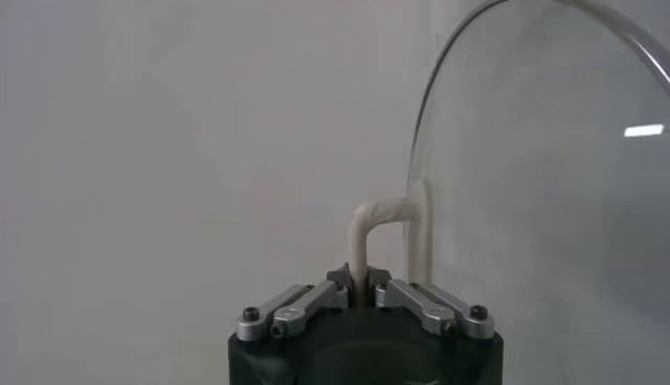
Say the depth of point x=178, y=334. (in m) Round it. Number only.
0.58
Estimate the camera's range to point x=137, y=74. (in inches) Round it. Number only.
21
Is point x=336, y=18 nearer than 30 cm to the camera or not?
no
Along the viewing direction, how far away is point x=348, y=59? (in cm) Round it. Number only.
52
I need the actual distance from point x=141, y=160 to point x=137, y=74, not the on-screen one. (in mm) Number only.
130
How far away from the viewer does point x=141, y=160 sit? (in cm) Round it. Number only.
54
